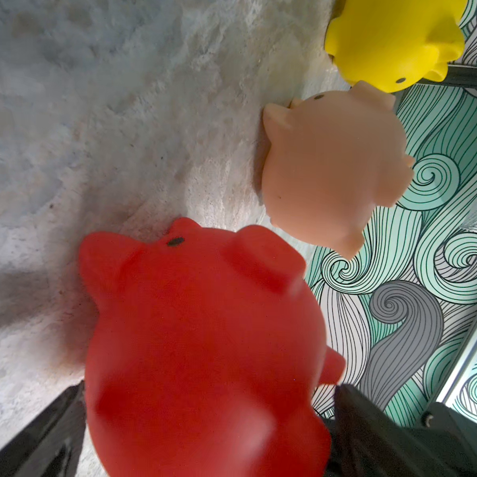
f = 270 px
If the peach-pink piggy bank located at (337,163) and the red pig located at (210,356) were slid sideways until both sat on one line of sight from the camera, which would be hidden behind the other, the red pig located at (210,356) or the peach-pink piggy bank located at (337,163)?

the peach-pink piggy bank

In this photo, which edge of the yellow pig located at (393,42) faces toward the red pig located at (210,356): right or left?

left

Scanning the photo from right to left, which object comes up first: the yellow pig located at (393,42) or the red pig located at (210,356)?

the yellow pig

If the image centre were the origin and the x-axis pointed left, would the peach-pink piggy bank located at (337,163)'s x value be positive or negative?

negative

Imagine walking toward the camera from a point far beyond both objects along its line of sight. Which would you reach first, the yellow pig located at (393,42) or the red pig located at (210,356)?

the yellow pig

